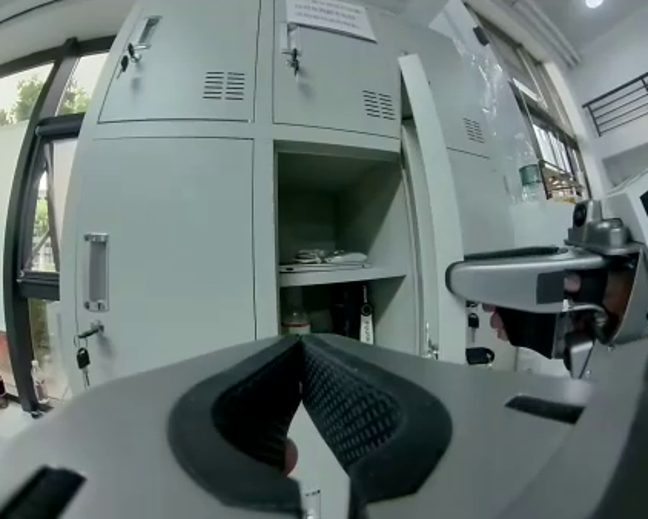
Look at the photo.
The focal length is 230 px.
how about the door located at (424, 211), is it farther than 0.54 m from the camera No
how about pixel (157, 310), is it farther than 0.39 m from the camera No
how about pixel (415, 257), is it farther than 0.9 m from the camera No
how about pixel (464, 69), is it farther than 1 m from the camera No
